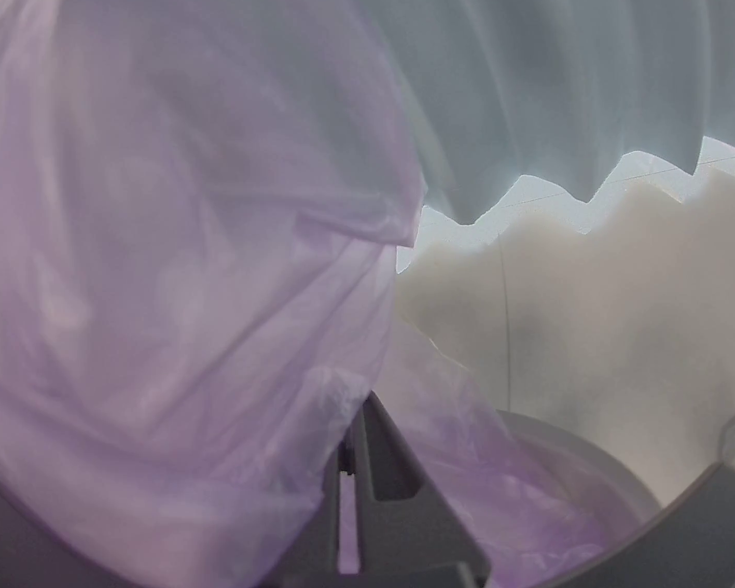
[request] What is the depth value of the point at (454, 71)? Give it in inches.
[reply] about 11.4 inches
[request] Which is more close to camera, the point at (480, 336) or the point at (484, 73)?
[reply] the point at (484, 73)
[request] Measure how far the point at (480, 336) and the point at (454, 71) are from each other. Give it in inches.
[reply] about 15.9 inches
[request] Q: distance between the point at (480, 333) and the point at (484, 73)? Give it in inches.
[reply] about 15.8 inches
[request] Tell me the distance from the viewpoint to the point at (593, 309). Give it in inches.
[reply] about 13.6 inches
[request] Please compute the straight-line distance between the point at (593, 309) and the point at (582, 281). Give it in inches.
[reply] about 2.1 inches
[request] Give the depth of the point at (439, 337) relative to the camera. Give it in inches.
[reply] about 18.5 inches
